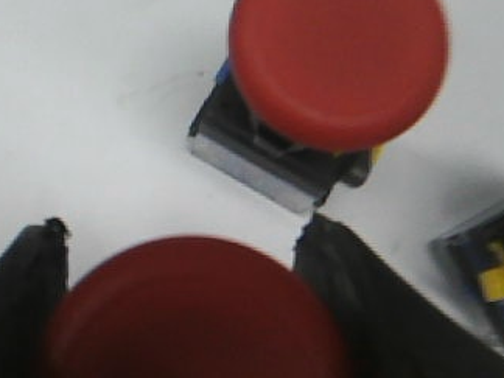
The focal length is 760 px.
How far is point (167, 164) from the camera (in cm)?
20.0
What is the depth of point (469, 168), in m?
0.20
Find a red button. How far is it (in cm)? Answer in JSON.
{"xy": [339, 38], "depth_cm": 13.1}
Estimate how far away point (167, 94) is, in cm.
20.5
